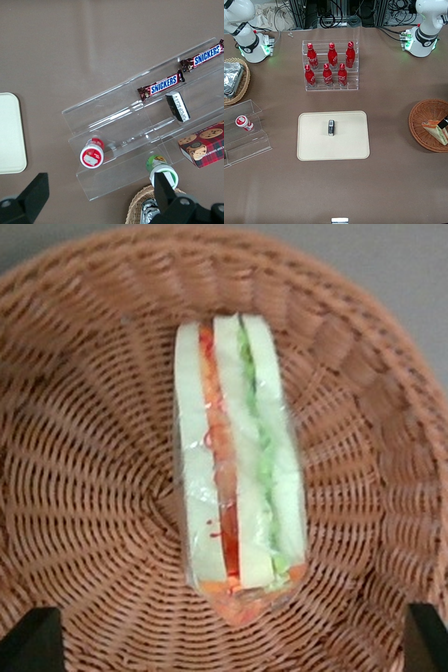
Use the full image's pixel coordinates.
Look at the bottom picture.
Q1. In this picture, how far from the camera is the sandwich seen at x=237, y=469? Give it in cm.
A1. Around 25.2 centimetres.

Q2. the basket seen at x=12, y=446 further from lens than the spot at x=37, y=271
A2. yes

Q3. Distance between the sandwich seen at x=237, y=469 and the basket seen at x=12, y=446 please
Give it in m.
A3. I'd say 0.158 metres.

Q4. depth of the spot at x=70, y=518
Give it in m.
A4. 0.354 metres from the camera.

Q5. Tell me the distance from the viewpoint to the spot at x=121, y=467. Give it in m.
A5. Estimated at 0.346 metres.

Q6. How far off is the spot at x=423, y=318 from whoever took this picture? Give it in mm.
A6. Roughly 322 millimetres from the viewpoint.

